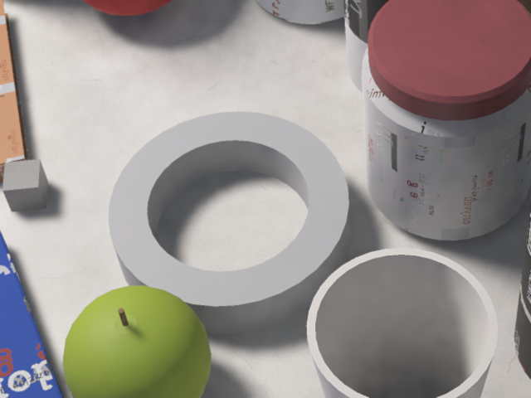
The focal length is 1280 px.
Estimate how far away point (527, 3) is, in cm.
64.5
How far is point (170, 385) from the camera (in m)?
0.52
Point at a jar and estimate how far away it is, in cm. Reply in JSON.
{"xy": [448, 114], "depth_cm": 53.0}
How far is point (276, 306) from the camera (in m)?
0.57
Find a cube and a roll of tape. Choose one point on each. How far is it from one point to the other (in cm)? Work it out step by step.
Cube: at (25, 185), depth ~ 62.3 cm
Roll of tape: at (220, 152), depth ~ 62.7 cm
Offset across the image ~ 9.6 cm
Depth offset = 62.7 - 62.3 = 0.4 cm
Total distance = sqrt(offset across the image**2 + depth offset**2) = sqrt(9.6**2 + 0.4**2) = 9.6 cm
